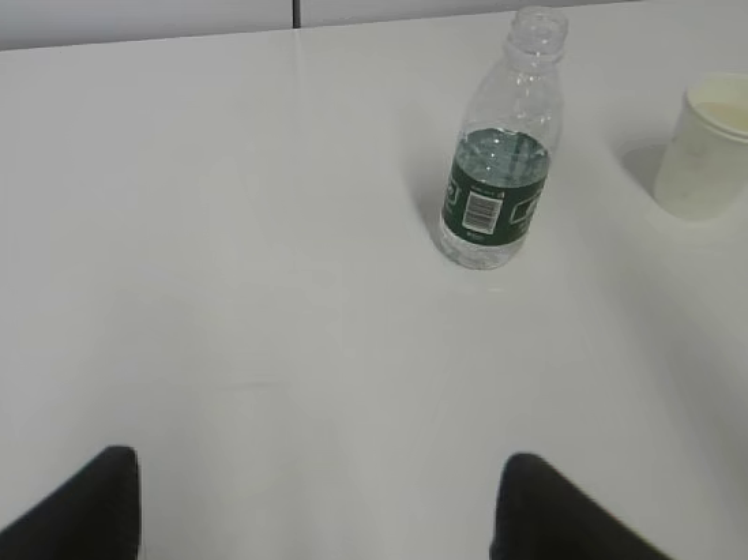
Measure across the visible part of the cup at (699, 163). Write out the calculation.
Physical span ≈ 9.6 cm
Edge pixels: (699, 81), (699, 220)
Span in the image = 220 - 81 = 139 px
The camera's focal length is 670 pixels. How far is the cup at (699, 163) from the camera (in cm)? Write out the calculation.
Depth = focal length · physical span / span in the image = 670 · 9.6 / 139 = 46.3 cm
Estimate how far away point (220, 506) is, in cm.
35.8
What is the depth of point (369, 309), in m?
0.442
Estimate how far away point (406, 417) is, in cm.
38.9
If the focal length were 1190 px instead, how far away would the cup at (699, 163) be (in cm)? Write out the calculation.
Depth = focal length · physical span / span in the image = 1190 · 9.6 / 139 = 82.2 cm
